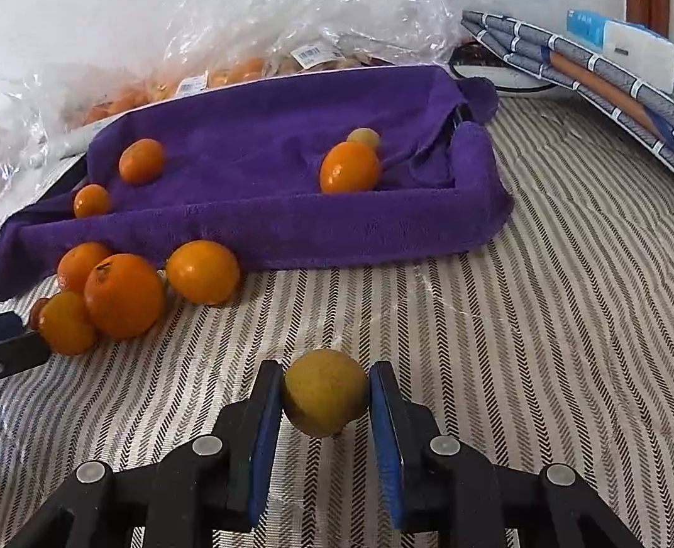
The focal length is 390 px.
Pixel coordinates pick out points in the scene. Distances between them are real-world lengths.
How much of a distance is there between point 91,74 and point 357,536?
563mm

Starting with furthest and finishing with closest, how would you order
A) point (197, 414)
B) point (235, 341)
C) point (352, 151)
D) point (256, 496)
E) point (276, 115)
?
point (276, 115) > point (352, 151) > point (235, 341) > point (197, 414) > point (256, 496)

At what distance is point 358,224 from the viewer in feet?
0.561

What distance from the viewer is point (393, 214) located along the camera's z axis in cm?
16.6

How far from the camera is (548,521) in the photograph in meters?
0.053

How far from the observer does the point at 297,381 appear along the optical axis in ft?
0.351

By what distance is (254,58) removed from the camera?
1.338 feet

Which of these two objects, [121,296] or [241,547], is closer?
[241,547]

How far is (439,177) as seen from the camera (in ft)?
0.691

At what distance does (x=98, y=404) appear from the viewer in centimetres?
15.0

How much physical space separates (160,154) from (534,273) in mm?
281

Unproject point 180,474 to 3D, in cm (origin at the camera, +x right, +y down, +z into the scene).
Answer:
(-3.1, 3.9, 6.4)

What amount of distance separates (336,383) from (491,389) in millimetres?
66

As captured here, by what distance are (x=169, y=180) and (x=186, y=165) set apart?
0.80 inches

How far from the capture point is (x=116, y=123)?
341 millimetres

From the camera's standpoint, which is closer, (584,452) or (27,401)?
(584,452)

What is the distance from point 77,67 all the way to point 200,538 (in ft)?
1.815

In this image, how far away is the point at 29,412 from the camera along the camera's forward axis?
0.480 ft

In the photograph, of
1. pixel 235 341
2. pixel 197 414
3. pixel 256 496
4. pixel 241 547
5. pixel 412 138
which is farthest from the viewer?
pixel 412 138

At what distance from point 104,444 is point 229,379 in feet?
0.217

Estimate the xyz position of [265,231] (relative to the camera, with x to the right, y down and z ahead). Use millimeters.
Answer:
(-34, -20, 180)

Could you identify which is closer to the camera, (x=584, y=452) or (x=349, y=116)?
(x=584, y=452)

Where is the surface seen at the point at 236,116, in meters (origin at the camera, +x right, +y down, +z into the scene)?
(-0.095, -0.150, 0.337)
